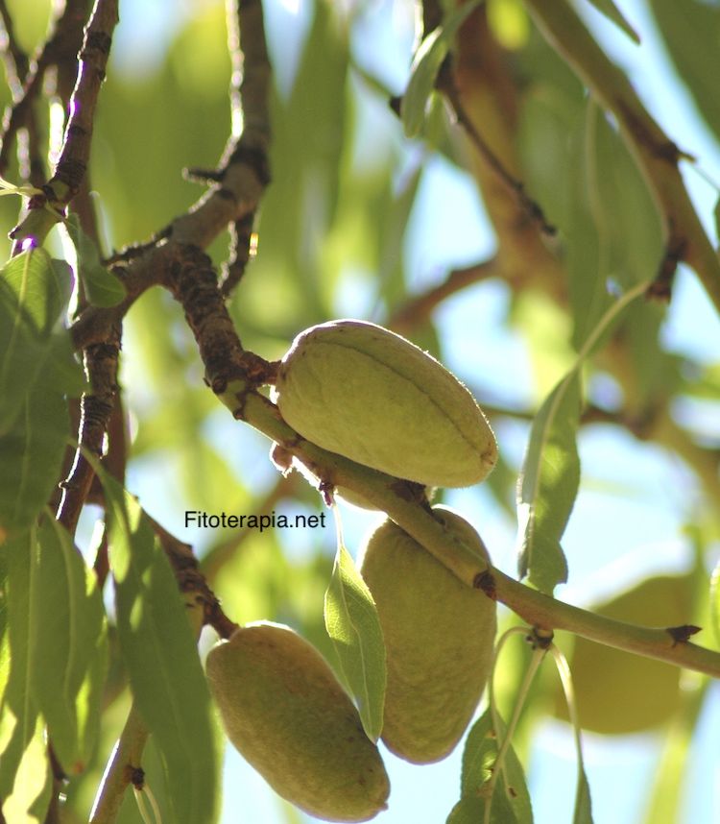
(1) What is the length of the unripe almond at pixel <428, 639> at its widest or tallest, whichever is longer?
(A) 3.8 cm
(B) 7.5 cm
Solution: (A) 3.8 cm
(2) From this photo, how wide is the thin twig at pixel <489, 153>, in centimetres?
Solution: 0.2 cm
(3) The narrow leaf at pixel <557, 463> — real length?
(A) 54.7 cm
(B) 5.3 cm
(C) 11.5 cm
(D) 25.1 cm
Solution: (B) 5.3 cm
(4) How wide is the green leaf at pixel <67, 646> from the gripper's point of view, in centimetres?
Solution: 1.0 cm
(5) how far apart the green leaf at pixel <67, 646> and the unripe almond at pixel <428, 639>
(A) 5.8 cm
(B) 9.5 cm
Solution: (A) 5.8 cm
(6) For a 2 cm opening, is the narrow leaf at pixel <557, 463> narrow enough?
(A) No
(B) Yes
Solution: (B) Yes
